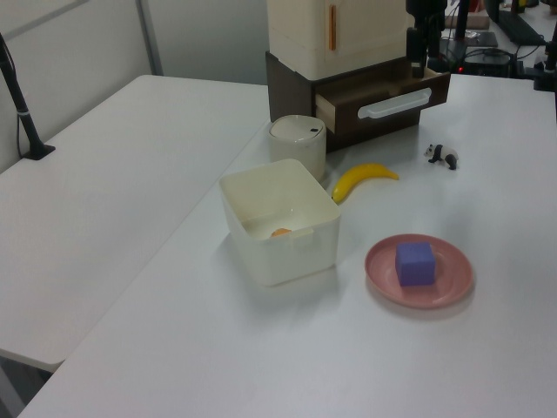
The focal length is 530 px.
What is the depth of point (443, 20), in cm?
104.8
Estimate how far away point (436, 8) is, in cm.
95.0
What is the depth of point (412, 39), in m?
0.963
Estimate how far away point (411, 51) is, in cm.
98.5
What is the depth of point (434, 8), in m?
0.949
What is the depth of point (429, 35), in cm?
98.4
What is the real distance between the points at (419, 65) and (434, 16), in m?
0.096
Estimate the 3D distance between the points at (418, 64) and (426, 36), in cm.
5.3
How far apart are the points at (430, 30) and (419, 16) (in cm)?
3.7
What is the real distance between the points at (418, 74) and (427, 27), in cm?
8.6
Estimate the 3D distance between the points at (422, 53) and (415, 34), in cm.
4.7
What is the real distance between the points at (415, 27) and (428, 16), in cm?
3.1
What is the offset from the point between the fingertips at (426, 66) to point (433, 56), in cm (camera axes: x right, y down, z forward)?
2.1, -2.8, 2.5
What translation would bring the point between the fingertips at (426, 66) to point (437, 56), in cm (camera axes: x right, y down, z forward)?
2.7, -2.7, 2.2
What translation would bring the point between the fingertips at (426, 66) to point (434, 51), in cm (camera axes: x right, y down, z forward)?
2.1, -3.5, 1.9
